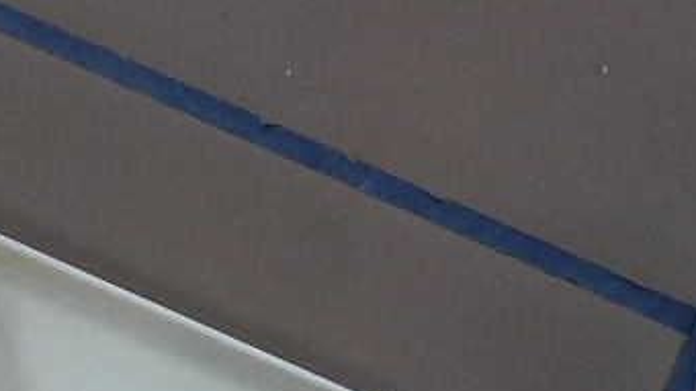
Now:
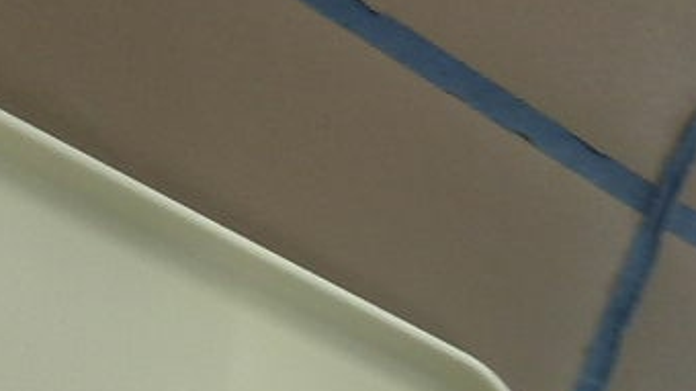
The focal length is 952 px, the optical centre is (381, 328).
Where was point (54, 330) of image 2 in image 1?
out of view
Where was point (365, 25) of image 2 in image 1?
[432, 210]
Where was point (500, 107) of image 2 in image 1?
[548, 260]
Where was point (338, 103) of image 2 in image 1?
[412, 271]
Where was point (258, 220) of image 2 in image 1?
[353, 364]
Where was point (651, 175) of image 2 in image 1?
[694, 301]
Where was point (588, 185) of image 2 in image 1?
[632, 315]
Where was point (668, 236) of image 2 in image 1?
out of view
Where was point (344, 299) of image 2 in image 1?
out of view
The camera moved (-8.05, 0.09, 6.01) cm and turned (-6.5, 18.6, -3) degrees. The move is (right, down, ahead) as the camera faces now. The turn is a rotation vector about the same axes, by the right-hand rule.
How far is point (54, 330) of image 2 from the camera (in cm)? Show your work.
Match in image 1: out of view, so can't triangulate
Depth ≈ 22.5 cm
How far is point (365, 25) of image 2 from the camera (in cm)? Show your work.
Match in image 1: (432, 210)
Lens distortion: small
Corrected for the turn = (432, 210) rotated by (6.5, -18.6, 3) degrees = (123, 86)
Parallax in x = 123 - 365 = -242 px
Pixels from centre = 123 - 381 = -258 px
Depth = (focal length · move right - pixels from centre · move ahead) / parallax = (952 · (-8.05) - (-258) · 6.01) / (-242) = (-7663.6 - (-1550.58)) / (-242) = -6113.02 / (-242) = 25.3 cm
